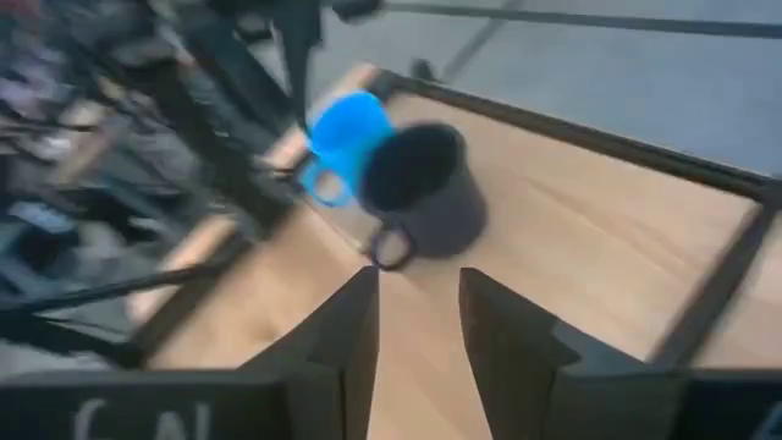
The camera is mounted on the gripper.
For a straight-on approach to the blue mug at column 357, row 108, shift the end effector 48 mm to the left and 18 mm up.
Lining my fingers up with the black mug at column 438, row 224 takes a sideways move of 28 mm to the right.
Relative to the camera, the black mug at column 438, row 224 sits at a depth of 331 mm.
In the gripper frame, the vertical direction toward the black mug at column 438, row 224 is down.
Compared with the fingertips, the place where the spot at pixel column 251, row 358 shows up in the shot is lower.
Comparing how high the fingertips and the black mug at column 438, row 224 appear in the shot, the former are lower.
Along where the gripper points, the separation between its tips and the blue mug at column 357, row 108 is 350 mm.
